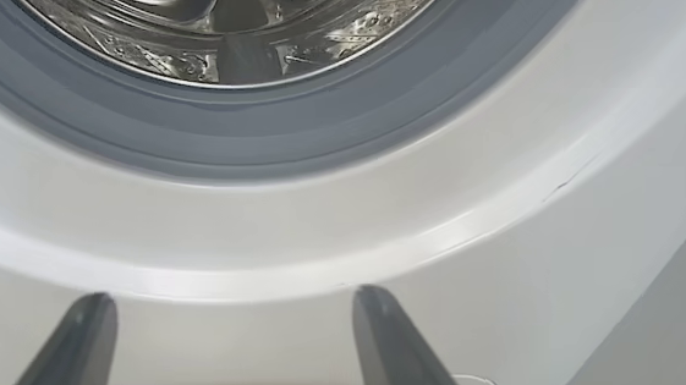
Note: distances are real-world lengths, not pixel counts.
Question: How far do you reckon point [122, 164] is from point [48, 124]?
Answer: 4.2 cm

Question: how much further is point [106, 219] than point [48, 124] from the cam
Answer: 4.4 cm

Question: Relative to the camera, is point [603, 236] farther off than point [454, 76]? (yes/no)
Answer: yes

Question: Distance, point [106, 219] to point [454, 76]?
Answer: 19.4 cm

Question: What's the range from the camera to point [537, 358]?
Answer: 46.9 cm

